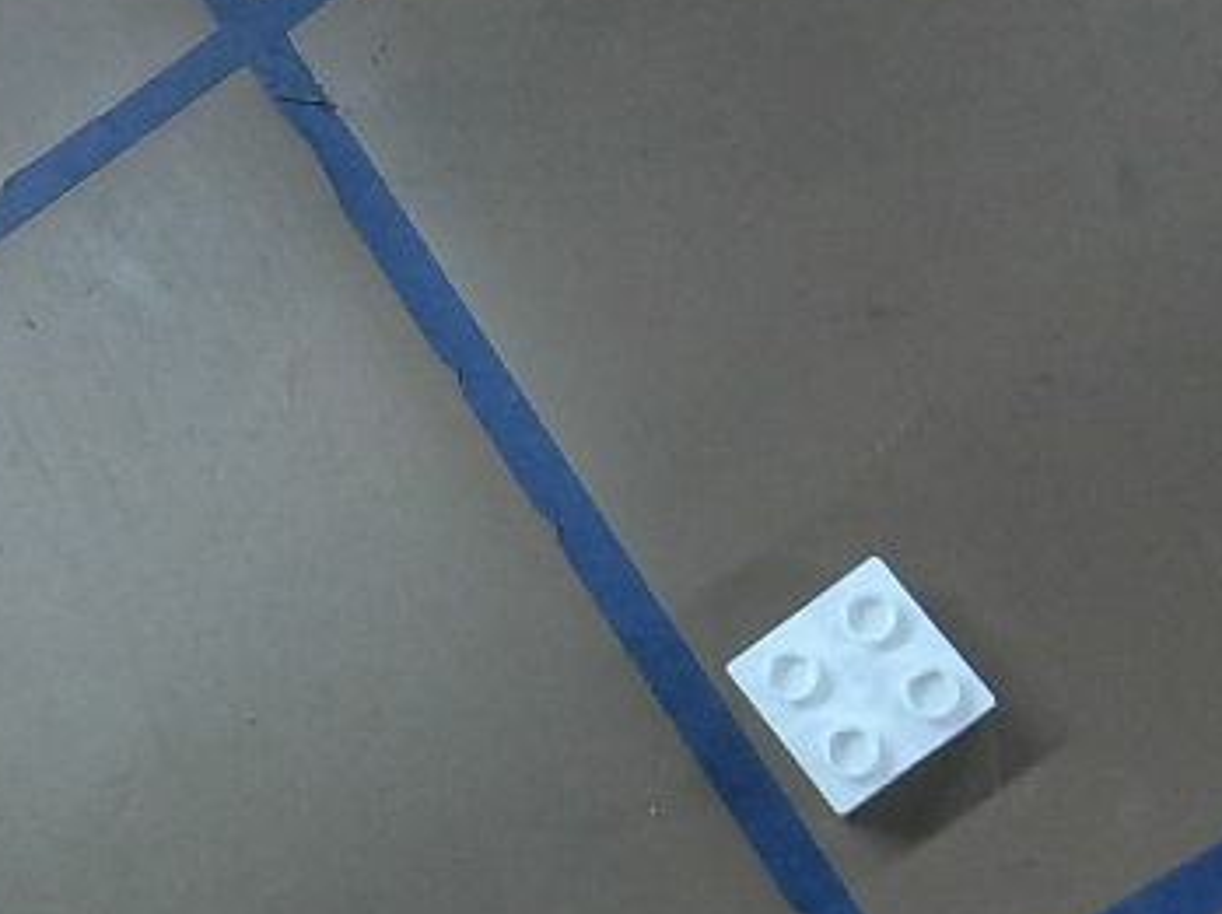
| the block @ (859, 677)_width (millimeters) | 32 |
